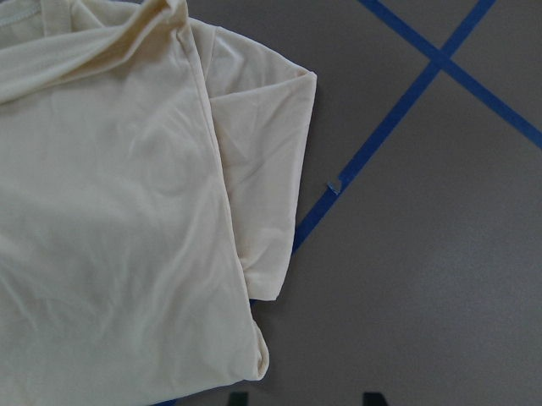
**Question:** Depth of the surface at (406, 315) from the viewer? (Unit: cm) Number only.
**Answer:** 27

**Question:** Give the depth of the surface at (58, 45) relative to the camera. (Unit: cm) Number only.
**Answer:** 28

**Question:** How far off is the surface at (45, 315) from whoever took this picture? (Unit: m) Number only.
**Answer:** 0.26

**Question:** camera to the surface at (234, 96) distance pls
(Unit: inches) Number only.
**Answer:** 11

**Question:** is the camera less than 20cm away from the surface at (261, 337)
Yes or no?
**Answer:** no

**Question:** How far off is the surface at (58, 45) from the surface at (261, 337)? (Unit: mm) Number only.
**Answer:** 253

